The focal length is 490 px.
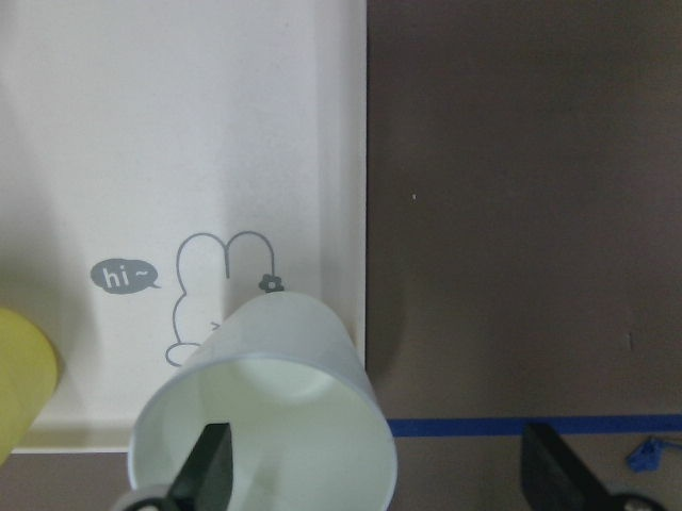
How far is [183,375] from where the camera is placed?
14.1 centimetres

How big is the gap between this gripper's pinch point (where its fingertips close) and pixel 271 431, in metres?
0.067

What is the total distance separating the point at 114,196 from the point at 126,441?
0.372 feet

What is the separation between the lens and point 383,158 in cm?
20.5

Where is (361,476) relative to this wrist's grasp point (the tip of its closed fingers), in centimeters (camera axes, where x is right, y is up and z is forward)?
(-0.6, -1.6, 0.5)

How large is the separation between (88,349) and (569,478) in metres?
0.199

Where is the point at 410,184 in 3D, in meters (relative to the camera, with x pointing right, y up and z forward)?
(0.028, 0.031, 0.208)

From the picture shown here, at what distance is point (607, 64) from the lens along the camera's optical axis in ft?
0.646

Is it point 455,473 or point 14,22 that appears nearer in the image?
point 14,22

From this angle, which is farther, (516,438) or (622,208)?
(516,438)

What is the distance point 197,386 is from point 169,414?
34 mm

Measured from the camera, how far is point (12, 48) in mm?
188

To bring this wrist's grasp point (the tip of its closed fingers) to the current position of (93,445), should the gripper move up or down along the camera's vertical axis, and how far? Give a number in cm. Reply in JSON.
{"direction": "down", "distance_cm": 3.0}

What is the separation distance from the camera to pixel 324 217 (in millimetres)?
208

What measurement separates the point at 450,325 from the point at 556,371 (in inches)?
2.25

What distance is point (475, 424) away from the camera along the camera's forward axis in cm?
24.0

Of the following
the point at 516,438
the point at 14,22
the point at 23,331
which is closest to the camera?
the point at 14,22

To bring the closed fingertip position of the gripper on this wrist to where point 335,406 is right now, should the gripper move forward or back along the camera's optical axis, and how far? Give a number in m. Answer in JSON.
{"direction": "forward", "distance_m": 0.051}

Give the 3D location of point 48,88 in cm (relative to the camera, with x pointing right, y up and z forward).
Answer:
(-11.5, 6.6, 19.2)

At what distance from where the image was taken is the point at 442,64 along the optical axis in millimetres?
195

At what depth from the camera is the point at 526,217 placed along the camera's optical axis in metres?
0.213

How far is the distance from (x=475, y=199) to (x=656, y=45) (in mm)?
92

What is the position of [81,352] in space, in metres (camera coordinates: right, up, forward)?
(-0.118, -0.043, 0.223)

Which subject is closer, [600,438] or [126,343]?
[126,343]

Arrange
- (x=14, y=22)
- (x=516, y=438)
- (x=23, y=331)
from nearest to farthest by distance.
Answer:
1. (x=14, y=22)
2. (x=23, y=331)
3. (x=516, y=438)

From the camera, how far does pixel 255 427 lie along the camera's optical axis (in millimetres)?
209
